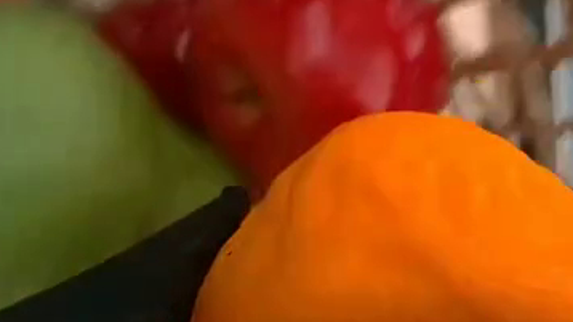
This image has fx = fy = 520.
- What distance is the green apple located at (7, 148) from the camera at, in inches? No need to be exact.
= 5
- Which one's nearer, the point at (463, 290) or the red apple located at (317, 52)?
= point at (463, 290)
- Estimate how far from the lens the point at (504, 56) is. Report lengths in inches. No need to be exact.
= 6
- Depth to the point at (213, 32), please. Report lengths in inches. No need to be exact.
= 5
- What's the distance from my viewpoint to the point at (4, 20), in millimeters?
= 145
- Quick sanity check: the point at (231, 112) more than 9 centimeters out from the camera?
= Yes
